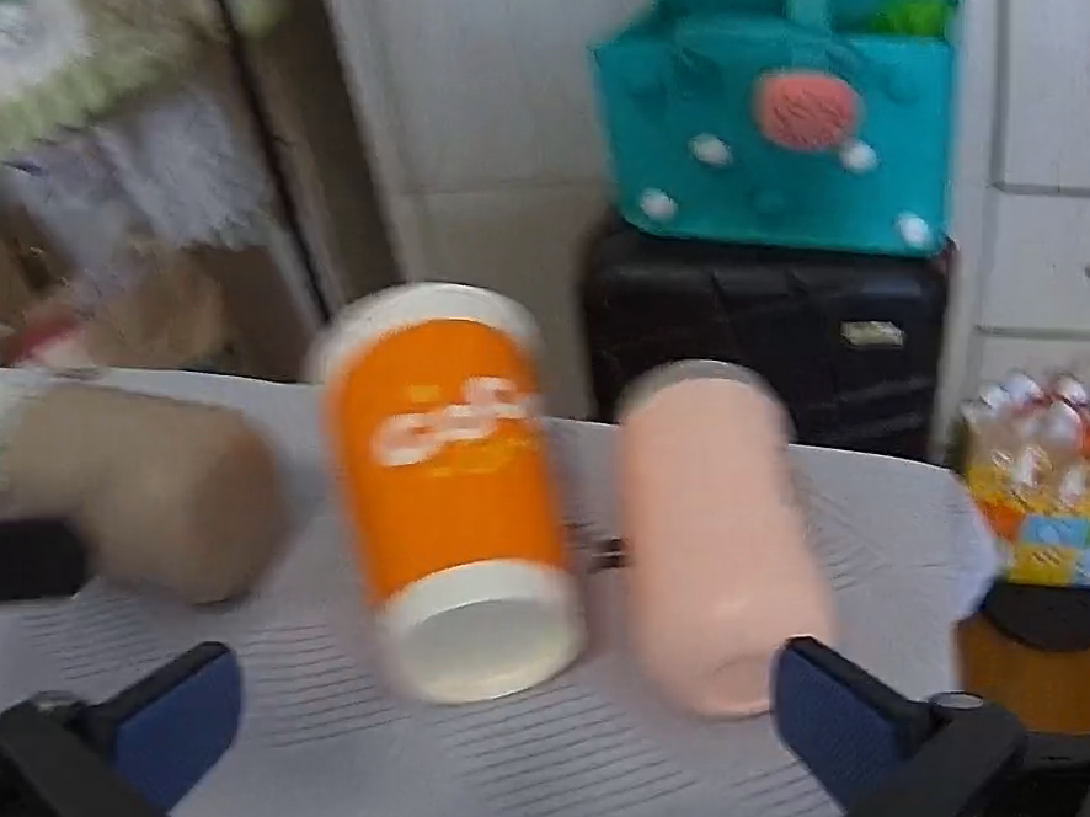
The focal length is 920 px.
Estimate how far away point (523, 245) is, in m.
1.05
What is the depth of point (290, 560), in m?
0.36
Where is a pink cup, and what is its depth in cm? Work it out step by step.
Pixel: (715, 540)
Endpoints: (627, 555), (803, 523)
Span in pixels = sqrt((803 - 627)^2 + (555 - 523)^2) = 179 px
Real span ≈ 5.4 cm
Depth = focal length * real span / span in pixels = 920 * 5.4 / 179 = 27.8 cm
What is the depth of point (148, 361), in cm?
112.8
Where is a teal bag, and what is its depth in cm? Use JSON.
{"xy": [763, 112], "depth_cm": 65.1}
